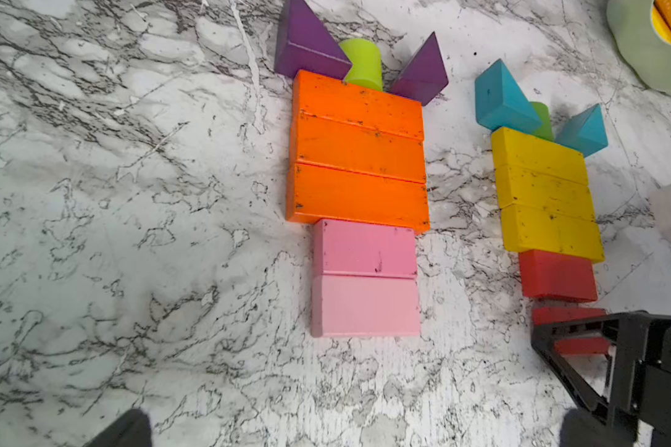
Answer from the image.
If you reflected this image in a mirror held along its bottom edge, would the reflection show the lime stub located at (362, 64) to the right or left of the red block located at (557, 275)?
left
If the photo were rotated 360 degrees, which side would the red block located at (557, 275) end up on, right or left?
right
